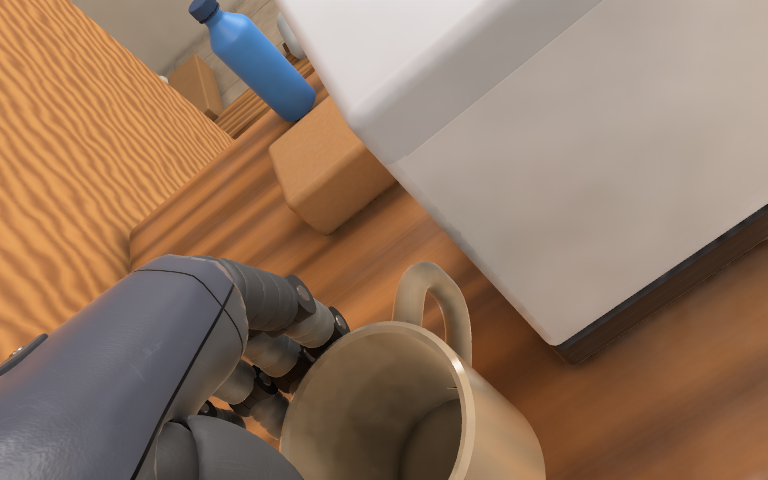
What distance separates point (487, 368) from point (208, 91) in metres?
2.286

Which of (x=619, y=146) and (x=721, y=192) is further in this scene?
(x=721, y=192)

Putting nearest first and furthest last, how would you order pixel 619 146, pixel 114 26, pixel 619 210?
pixel 619 146 → pixel 619 210 → pixel 114 26

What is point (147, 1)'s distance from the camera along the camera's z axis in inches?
109.28

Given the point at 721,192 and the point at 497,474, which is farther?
the point at 721,192

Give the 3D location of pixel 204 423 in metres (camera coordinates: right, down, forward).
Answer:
(-0.031, 0.032, 0.096)

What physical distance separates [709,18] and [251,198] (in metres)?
0.503

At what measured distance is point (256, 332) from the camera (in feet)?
0.620

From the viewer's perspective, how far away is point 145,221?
726 mm

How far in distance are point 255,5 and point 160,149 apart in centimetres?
207.9

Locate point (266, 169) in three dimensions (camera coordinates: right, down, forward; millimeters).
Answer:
(-135, -81, 629)

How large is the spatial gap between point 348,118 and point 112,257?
614mm

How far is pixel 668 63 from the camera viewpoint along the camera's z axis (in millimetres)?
194

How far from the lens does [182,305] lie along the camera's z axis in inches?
4.42

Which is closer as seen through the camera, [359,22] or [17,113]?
[359,22]

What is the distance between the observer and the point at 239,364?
197mm

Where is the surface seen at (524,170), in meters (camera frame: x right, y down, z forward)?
(0.052, -0.026, 0.204)

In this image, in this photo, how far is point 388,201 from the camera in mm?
494

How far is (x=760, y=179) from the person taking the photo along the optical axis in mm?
265

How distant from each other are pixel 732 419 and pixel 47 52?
1.021 metres

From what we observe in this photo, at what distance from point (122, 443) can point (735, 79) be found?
0.776ft

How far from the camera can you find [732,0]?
18.5 centimetres

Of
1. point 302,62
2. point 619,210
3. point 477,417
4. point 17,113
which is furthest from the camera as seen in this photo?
point 302,62
